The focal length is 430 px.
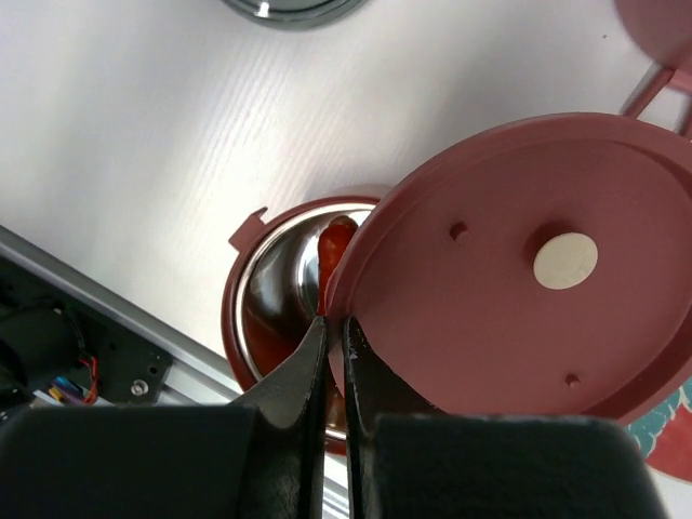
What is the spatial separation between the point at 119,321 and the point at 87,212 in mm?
91

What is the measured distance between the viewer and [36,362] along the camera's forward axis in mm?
305

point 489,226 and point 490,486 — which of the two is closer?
point 490,486

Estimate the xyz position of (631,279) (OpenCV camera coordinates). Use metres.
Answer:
(0.101, 0.006, 0.147)

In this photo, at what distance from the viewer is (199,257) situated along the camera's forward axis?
12.68 inches

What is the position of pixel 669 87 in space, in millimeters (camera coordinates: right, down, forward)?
(183, -99, 236)

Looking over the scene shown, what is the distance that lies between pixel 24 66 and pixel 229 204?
0.591ft

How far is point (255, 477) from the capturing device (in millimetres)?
33

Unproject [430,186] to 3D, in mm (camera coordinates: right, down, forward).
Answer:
(24, -22, 122)

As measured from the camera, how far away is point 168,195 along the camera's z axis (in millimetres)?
312

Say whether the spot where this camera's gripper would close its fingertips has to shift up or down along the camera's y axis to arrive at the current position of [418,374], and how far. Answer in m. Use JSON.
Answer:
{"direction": "down", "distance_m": 0.022}

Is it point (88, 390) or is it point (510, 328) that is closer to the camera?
point (510, 328)

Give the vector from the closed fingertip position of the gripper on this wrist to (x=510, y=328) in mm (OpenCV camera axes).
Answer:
(64, 4, 6)

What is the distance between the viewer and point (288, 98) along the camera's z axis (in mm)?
278

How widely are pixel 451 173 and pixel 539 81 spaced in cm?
17.5

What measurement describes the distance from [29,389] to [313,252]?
223 mm

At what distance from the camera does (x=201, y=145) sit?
29.7cm

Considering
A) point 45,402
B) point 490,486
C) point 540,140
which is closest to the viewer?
point 490,486

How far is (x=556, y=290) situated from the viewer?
0.486ft

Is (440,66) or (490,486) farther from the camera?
(440,66)

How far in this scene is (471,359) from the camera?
0.525ft

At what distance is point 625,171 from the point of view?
0.423 ft

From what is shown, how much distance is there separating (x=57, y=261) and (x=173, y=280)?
0.106m

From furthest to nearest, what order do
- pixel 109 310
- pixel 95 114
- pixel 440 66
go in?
pixel 109 310 → pixel 95 114 → pixel 440 66

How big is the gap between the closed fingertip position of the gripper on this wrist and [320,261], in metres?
0.129

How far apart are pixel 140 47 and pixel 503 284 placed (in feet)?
0.935

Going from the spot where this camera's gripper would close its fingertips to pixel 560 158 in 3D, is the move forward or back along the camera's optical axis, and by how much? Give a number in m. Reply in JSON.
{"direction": "back", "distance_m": 0.023}
